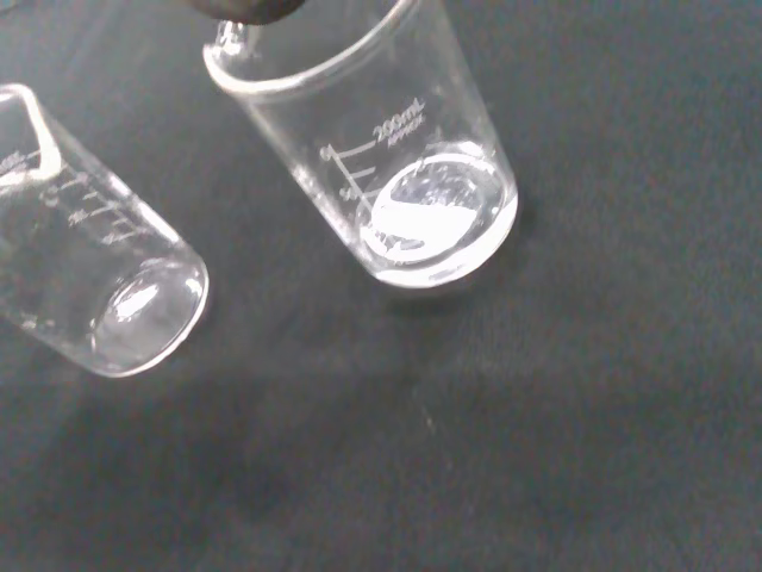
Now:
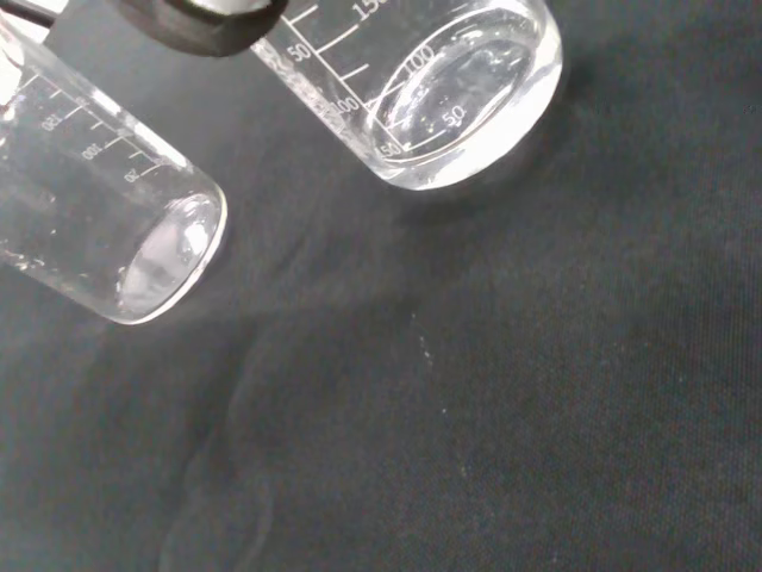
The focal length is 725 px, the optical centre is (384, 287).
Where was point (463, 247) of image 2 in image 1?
[449, 338]
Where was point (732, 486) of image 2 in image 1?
[665, 522]
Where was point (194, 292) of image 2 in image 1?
[182, 352]
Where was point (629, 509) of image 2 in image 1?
[598, 538]
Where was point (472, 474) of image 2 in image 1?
[478, 515]
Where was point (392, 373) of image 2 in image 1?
[399, 435]
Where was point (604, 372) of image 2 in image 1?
[572, 443]
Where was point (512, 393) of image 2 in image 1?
[504, 455]
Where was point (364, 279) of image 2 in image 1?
[362, 355]
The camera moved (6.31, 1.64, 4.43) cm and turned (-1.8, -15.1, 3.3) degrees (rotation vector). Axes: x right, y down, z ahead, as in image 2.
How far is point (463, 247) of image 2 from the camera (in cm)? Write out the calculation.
Match in image 1: (449, 338)
Lens distortion: small
Without the rotation = (449, 338) rotated by (1.8, 15.1, -3.3) degrees = (653, 308)
Disparity in x = 653 − 463 = 190 px
Pixels from centre = 653 − 384 = 269 px
Depth = (focal length × move right − pixels from centre × move ahead) ÷ disparity = (725 × 6.31 − 269 × 4.43) ÷ 190 = (4574.75 − 1191.67) ÷ 190 = 3383.08 ÷ 190 = 17.8 cm
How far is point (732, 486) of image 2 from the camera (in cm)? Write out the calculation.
Match in image 1: (665, 522)
Lens distortion: small
Without the rotation = (665, 522) rotated by (1.8, 15.1, -3.3) degrees = (927, 507)
Disparity in x = 927 − 732 = 195 px
Pixels from centre = 927 − 384 = 543 px
Depth = (focal length × move right − pixels from centre × move ahead) ÷ disparity = (725 × 6.31 − 543 × 4.43) ÷ 195 = (4574.75 − 2405.49) ÷ 195 = 2169.26 ÷ 195 = 11.1 cm
